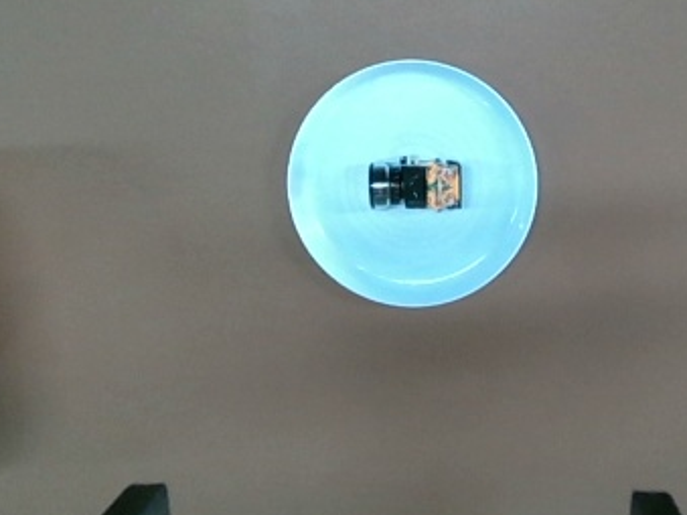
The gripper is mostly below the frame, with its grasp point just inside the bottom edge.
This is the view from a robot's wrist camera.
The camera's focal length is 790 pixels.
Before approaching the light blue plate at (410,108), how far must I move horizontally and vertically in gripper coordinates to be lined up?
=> left 2.1 centimeters, up 9.6 centimeters
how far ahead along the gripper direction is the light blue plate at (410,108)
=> 43.7 centimeters
